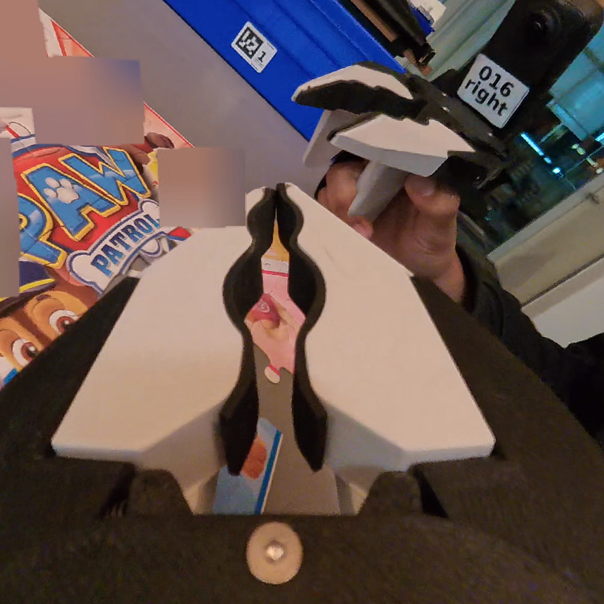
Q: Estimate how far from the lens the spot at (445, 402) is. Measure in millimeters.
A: Approximately 75 millimeters
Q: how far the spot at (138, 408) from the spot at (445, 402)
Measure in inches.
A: Approximately 1.8 inches
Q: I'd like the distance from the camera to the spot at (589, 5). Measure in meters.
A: Approximately 0.230 meters
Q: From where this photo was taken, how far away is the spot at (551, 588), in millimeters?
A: Approximately 54 millimeters
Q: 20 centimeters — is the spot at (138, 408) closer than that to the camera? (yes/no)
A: Yes
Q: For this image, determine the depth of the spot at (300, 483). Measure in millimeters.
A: Approximately 210 millimeters
